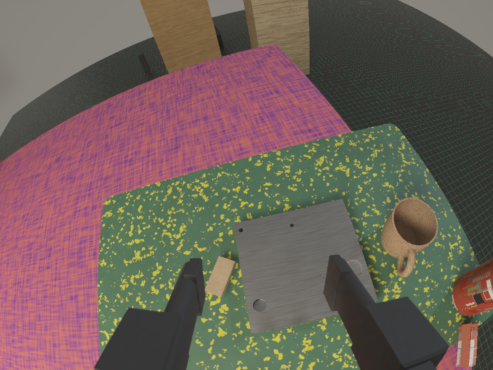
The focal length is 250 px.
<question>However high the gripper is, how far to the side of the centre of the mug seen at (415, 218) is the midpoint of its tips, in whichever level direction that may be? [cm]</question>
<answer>20 cm.</answer>
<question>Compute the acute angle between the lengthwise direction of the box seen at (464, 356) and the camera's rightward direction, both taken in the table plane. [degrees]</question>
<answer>79°.</answer>
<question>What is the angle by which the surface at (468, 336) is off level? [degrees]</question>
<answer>88°.</answer>
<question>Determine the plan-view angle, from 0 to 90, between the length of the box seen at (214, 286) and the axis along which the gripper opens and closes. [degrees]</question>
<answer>69°.</answer>
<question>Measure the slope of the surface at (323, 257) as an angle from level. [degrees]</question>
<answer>0°.</answer>
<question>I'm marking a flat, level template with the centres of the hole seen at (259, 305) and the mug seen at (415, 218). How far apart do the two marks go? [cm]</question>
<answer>22 cm.</answer>
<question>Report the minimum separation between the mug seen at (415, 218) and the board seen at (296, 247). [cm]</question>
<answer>4 cm.</answer>
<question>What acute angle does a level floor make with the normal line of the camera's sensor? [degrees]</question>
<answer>55°.</answer>
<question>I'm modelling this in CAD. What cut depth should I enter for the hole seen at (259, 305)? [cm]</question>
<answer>1 cm.</answer>
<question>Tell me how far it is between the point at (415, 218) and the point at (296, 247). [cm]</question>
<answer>18 cm.</answer>
